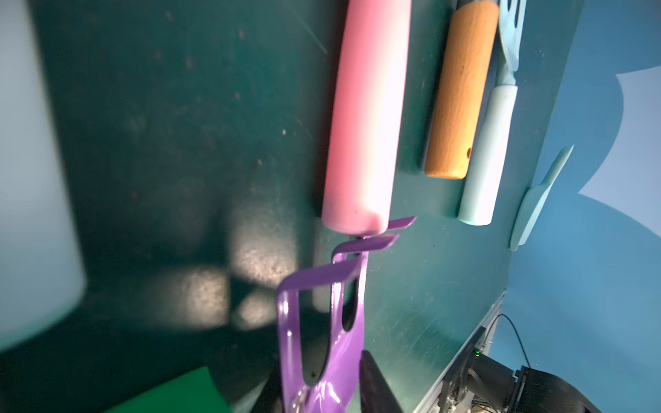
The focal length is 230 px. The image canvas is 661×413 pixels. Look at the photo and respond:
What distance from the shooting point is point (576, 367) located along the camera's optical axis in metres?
0.513

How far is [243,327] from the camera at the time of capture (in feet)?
0.262

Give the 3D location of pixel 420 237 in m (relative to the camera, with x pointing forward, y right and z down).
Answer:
(0.164, 0.066, 0.013)

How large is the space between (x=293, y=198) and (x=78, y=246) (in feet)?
0.175

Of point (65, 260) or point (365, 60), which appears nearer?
point (65, 260)

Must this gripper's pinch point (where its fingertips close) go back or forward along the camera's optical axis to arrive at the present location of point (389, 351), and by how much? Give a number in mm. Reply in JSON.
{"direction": "forward", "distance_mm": 77}

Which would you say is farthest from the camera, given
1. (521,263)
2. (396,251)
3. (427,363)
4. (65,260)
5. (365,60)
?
(521,263)

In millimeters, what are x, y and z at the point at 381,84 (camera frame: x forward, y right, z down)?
(70, 17, -38)

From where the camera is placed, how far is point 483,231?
289 mm

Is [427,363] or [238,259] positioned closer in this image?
[238,259]

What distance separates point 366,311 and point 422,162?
0.293ft

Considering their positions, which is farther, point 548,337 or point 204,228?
point 548,337

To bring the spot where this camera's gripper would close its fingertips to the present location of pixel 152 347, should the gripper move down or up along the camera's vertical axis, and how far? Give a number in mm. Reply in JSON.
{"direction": "up", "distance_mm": 18}

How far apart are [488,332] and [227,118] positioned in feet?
2.114

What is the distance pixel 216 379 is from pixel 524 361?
0.788 metres

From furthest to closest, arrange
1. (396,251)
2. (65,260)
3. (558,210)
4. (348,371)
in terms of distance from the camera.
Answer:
(558,210) > (396,251) > (348,371) > (65,260)

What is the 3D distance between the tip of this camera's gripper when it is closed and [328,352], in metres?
0.006

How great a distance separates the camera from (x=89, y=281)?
5.0 centimetres

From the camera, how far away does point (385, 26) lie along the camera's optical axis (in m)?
0.067

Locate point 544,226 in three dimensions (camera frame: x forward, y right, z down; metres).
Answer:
(0.515, 0.485, 0.017)

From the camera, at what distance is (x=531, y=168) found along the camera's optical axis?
16.72 inches

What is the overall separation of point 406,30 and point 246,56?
0.162 ft

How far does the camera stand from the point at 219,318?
73 millimetres

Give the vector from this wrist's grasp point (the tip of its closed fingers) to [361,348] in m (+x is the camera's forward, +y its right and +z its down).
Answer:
(0.024, 0.017, 0.012)

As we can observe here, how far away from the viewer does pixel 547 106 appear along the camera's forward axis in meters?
0.392

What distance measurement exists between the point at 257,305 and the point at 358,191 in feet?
0.167

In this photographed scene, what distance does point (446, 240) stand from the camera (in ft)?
0.666
